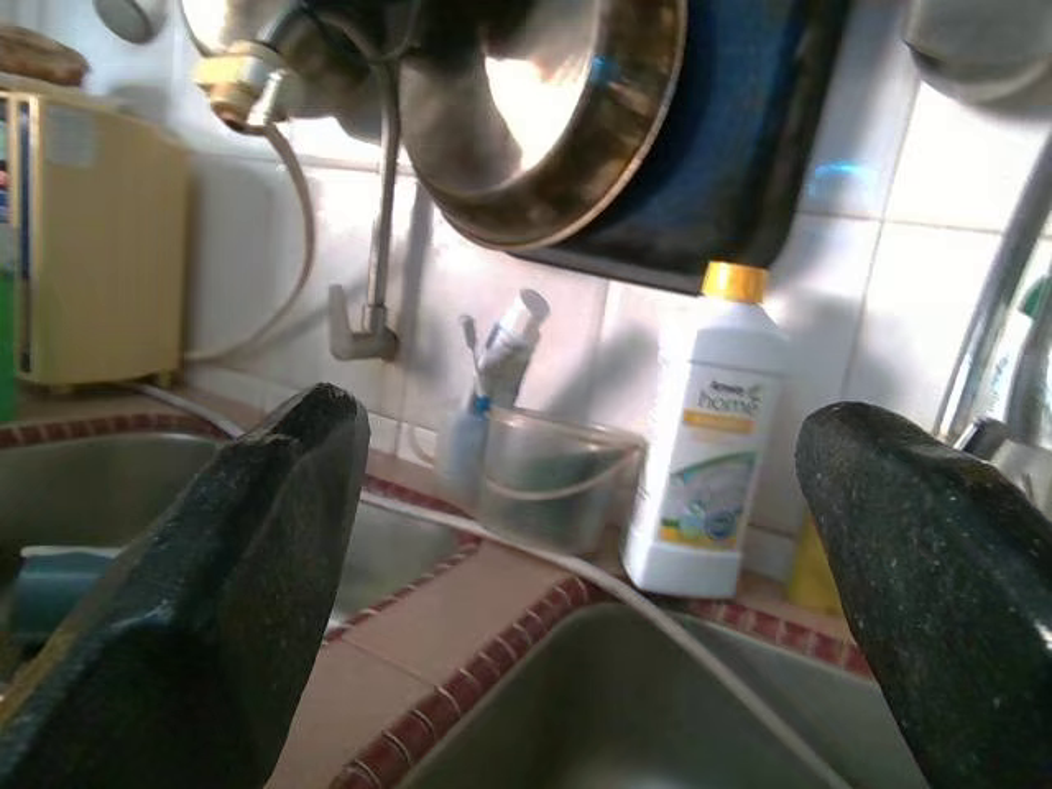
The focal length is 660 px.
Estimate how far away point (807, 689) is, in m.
0.420
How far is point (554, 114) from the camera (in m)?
0.459
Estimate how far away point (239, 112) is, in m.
0.452
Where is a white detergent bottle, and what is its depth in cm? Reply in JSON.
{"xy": [720, 357], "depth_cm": 42.3}
